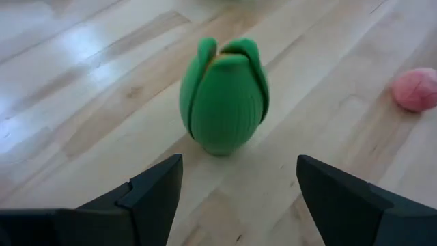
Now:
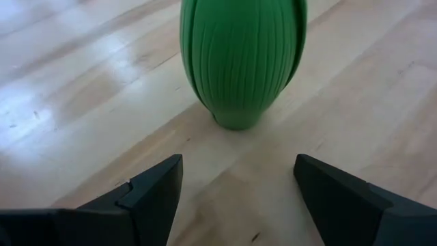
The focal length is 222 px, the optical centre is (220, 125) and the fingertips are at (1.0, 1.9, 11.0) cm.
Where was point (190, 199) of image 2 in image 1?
[189, 214]
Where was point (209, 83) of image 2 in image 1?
[203, 132]
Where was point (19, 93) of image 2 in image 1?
[24, 127]
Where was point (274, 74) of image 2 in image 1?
[249, 126]
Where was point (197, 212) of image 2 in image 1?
[195, 224]
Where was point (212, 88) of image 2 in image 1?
[205, 135]
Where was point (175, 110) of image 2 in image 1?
[171, 140]
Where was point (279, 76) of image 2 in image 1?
[253, 126]
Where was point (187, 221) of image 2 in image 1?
[187, 231]
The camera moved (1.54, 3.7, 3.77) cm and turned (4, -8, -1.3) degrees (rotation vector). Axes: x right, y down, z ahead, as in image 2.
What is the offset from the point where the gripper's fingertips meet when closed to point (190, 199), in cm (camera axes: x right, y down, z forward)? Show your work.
In image 1: (189, 214)
Lens distortion: small
With the camera's turn undone = (189, 214) rotated by (-4, 8, 1.3) degrees = (218, 231)
Shift in y = 231 − 199 = 32 px
Pixels from centre = 231 − 125 = 106 px
Depth = (focal length × move down − pixels from centre × move ahead) / shift = (222 × 3.7 − 106 × 3.77) / 32 = (821.4 − 399.62) / 32 = 421.78 / 32 = 13.2 cm
Right of the camera = (x − centre x) × depth / focal length = (190 − 220) × 13.2 / 222 = -1.8 cm
Down from the camera = (y − centre y) × depth / focal length = (199 − 125) × 13.2 / 222 = 4.4 cm
From the fingertips = (right, down, depth) − fingertips = (-1.8, 4.4, 13.2) − (1.0, 1.9, 11.0) = (-2.8, 2.5, 2.2) cm
Between the fingers? no
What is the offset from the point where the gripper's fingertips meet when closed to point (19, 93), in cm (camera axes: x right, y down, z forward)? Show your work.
In image 1: (24, 127)
Lens distortion: small
With the camera's turn undone = (24, 127) rotated by (-4, 8, 1.3) degrees = (73, 138)
Shift in x = 73 − 19 = 54 px
Pixels from centre = 73 − 220 = -147 px
Depth = (focal length × move right − pixels from centre × move ahead) / shift = (222 × 1.54 − (-147) × 3.77) / 54 = (341.88 − (-554.19)) / 54 = 896.07 / 54 = 16.6 cm
Right of the camera ≈ -15.3 cm
Down from the camera ≈ -2.4 cm
From the fingertips = (right, down, depth) − fingertips = (-15.3, -2.4, 16.6) − (1.0, 1.9, 11.0) = (-16.3, -4.3, 5.6) cm
Between the fingers? no
